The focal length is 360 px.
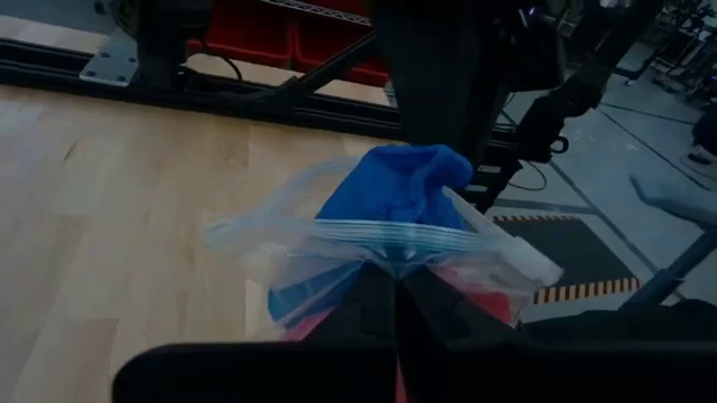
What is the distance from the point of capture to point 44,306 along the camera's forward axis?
0.25 meters

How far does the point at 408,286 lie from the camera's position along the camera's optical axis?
8.1cm

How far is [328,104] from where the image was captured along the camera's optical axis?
542 mm

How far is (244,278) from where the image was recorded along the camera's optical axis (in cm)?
31.2

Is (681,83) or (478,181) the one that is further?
(681,83)

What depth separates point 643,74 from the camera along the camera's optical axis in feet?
17.12

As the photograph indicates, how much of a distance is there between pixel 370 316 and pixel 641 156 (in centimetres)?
434.3

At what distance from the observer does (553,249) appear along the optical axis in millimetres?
1874

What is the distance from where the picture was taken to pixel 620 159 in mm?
3231

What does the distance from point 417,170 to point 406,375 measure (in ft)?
0.19

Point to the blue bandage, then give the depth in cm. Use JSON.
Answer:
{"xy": [392, 190], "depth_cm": 11.3}

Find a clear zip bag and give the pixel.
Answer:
[337,241]

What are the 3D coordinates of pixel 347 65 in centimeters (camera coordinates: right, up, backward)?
(-1.7, 18.0, -46.7)

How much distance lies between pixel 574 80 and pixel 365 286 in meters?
0.64

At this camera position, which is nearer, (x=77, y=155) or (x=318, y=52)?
(x=77, y=155)

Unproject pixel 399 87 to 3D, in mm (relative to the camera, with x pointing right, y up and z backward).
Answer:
(17, 50, -156)

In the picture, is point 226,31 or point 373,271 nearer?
point 373,271

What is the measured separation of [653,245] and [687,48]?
4063 millimetres

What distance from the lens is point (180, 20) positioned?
15.74 inches
